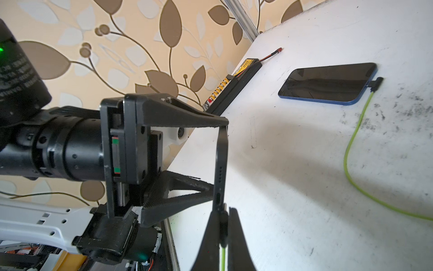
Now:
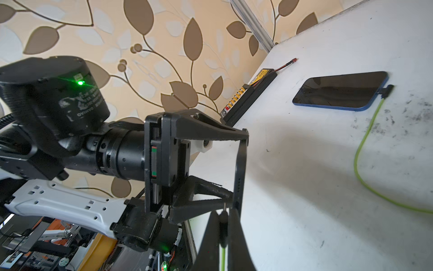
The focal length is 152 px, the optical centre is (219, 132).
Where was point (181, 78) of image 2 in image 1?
[158, 67]
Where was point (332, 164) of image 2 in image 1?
[321, 162]
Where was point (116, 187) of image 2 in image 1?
[87, 189]
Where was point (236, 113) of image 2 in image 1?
[220, 106]
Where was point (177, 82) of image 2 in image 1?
[154, 72]
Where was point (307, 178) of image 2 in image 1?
[294, 178]
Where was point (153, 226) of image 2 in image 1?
[127, 234]
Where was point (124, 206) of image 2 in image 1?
[91, 215]
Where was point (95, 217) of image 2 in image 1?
[52, 233]
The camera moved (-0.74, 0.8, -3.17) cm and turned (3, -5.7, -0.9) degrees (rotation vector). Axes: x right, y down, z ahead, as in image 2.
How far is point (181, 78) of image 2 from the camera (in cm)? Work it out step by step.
Match in image 1: (158, 67)
Lens distortion: small
Corrected for the turn = (158, 67) rotated by (-3, 5.7, 0.9) degrees = (177, 77)
Disparity in x = 177 − 181 = -4 px, too small to triangulate
Depth by eye ≈ 64.4 cm
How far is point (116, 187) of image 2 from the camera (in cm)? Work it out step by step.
Match in image 1: (87, 189)
Lens distortion: small
Corrected for the turn = (87, 189) rotated by (-3, 5.7, 0.9) degrees = (108, 192)
Disparity in x = 108 − 116 = -8 px, too small to triangulate
Depth by eye ≈ 62.4 cm
